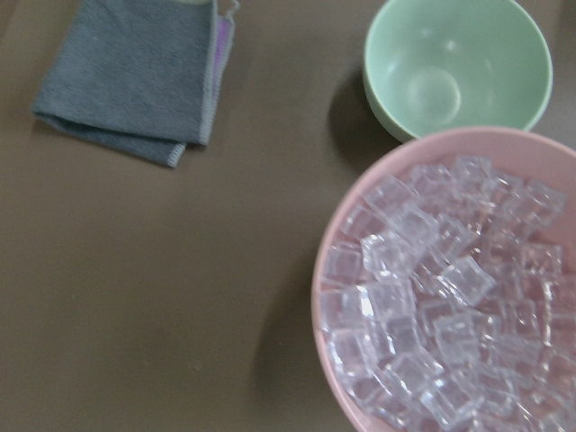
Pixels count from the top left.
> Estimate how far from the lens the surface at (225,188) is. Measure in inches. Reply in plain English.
The estimated depth of the surface at (225,188) from the camera is 13 in.
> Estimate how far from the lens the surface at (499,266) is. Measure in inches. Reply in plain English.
The estimated depth of the surface at (499,266) from the camera is 11 in.
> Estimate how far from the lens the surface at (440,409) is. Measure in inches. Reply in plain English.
The estimated depth of the surface at (440,409) from the camera is 10 in.
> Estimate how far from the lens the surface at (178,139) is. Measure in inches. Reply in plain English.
The estimated depth of the surface at (178,139) from the camera is 12 in.
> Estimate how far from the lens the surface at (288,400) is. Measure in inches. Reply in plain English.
The estimated depth of the surface at (288,400) from the camera is 12 in.
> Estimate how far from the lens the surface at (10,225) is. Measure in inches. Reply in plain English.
The estimated depth of the surface at (10,225) from the camera is 12 in.
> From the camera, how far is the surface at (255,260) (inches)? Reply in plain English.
As far as I can tell, the surface at (255,260) is 12 in from the camera.
